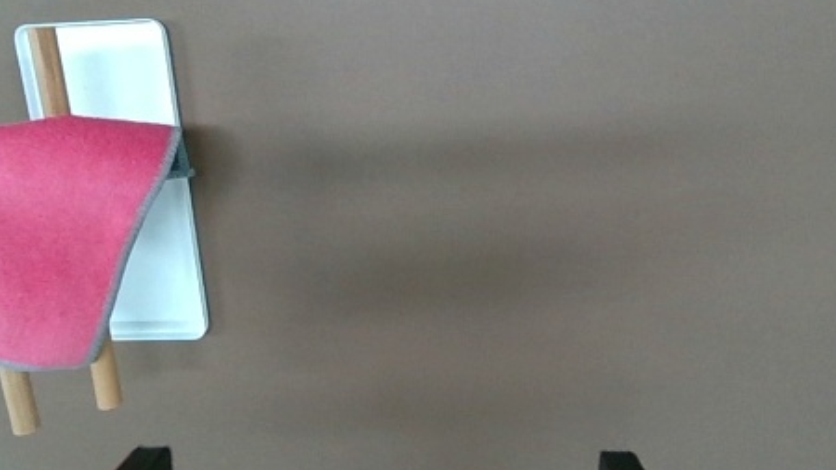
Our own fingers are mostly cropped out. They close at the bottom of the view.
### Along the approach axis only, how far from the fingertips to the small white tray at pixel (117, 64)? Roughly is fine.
36 centimeters

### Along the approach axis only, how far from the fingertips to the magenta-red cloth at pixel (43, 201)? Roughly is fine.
25 centimeters

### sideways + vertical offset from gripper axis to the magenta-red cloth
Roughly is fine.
22 centimeters left; 3 centimeters up

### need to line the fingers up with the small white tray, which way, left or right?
Left

